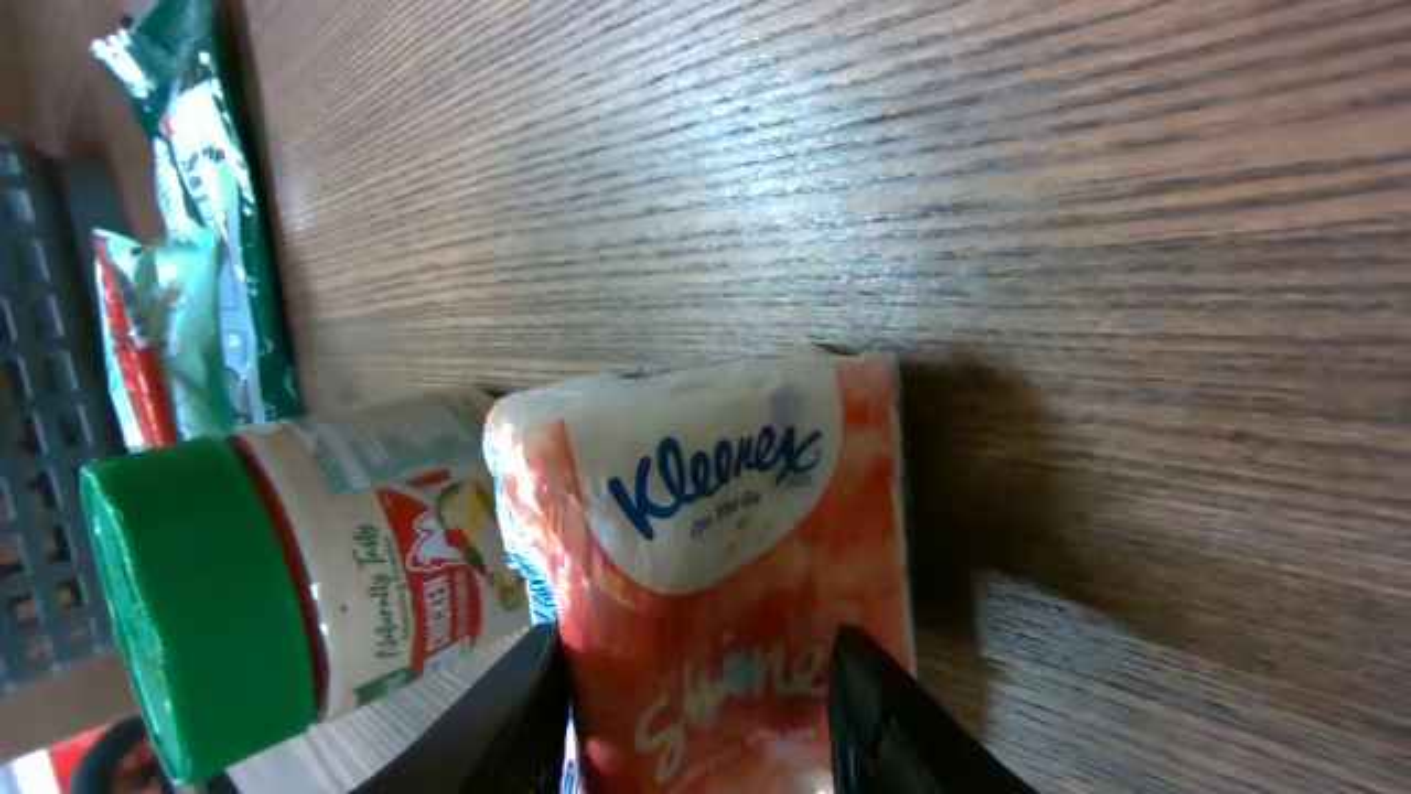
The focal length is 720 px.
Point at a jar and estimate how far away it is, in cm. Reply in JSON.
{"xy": [311, 583], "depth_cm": 13.2}
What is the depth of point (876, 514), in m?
0.096
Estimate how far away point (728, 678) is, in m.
0.088
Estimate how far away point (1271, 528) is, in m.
0.080
